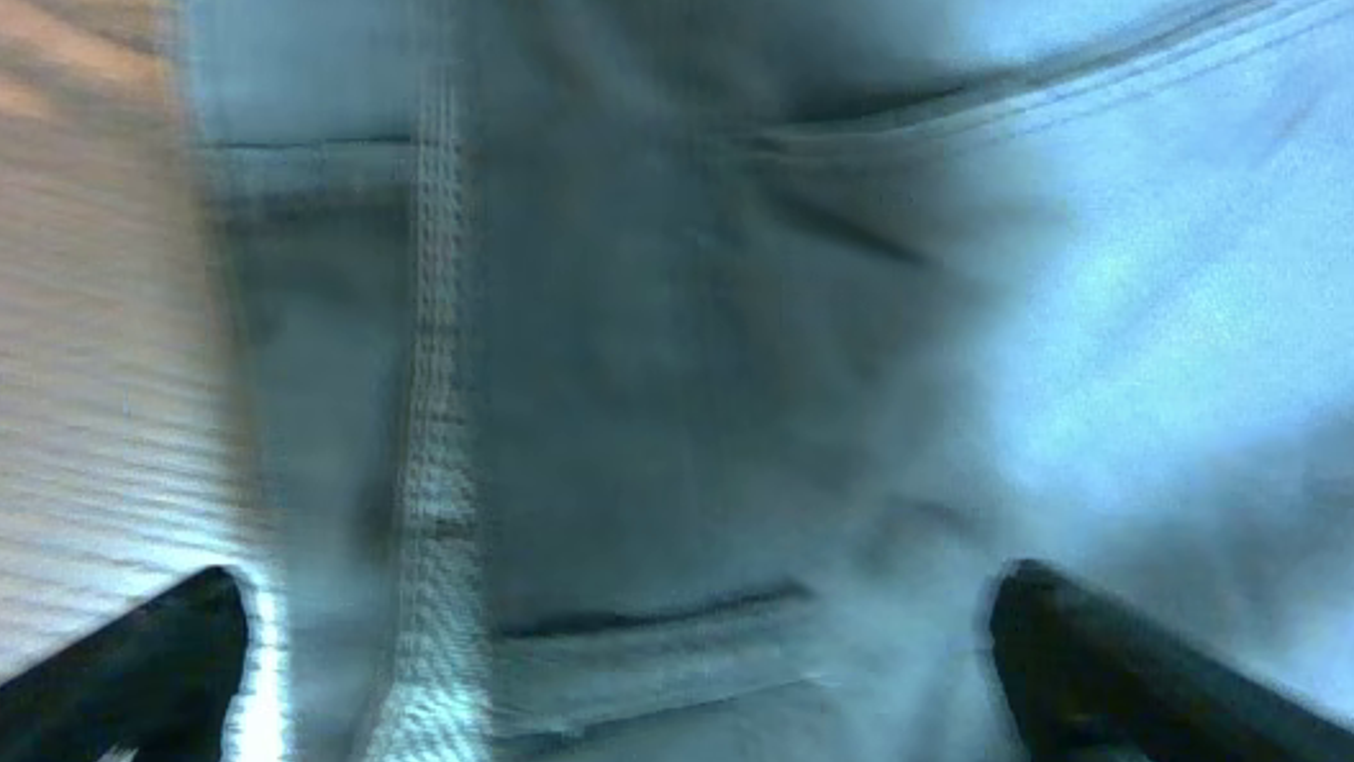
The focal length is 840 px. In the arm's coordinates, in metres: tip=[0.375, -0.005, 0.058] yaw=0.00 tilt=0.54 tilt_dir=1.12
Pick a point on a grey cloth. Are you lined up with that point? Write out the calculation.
Grey cloth: pixel (950, 129)
Going straight down, the gripper lands at: (531, 500)
Gap right in the image ≈ 0.087 m
Gap up in the image ≈ 0.076 m
Image right, in the arm's axes = (cos(yaw), sin(yaw)) = (cos(0.00), sin(0.00)) = (1.000, 0.000)
Image up, in the arm's axes = (-sin(yaw), cos(yaw)) = (0.000, 1.000)
Move = gap right × image right + gap up × image up = 0.087 × (1.000, 0.000) + 0.076 × (0.000, 1.000) = (0.087, 0.076) m
Target = tip + move = (0.375, -0.005) + (0.087, 0.076) = (0.462, 0.071) m
Length of the move = √(0.087² + 0.076²) = 0.116 m
Lined up (within 0.02 m)? 0.116 ≥ 0.02, so no
